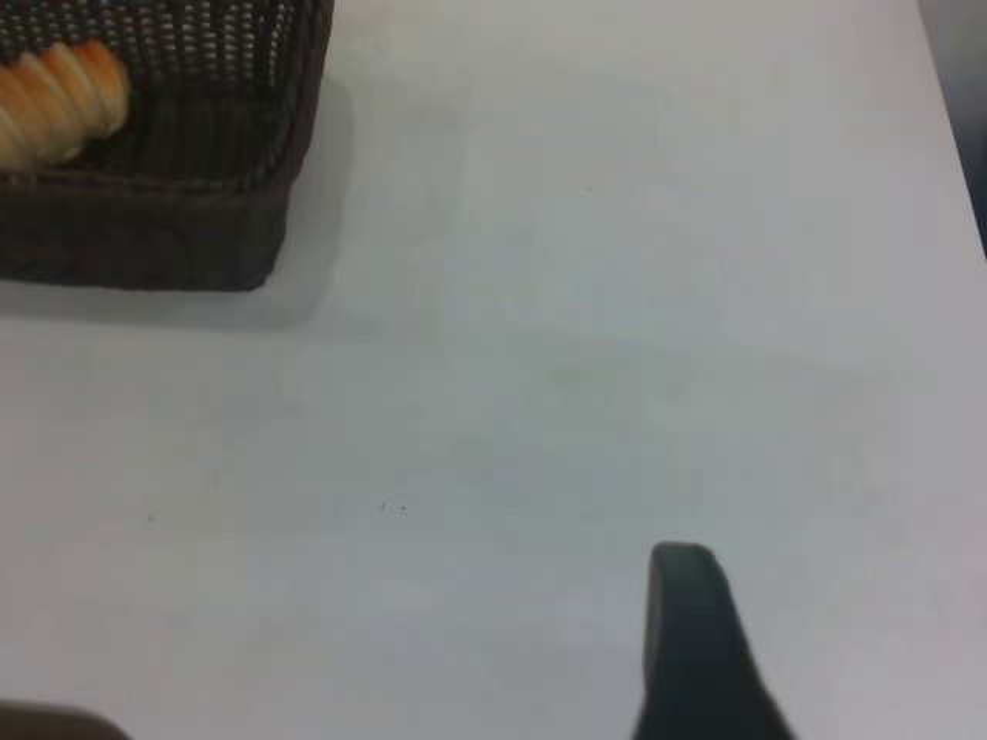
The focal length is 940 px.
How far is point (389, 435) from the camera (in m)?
0.473
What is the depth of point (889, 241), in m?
0.563
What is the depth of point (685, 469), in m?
0.476
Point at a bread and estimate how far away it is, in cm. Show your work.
Pixel: (64, 100)
Opposite edges: (65, 43), (65, 159)
Apparent size = 159 − 43 = 116 px
Physical size ≈ 5.9 cm
Depth = focal length × physical size / apparent size = 940 × 5.9 / 116 = 47.8 cm
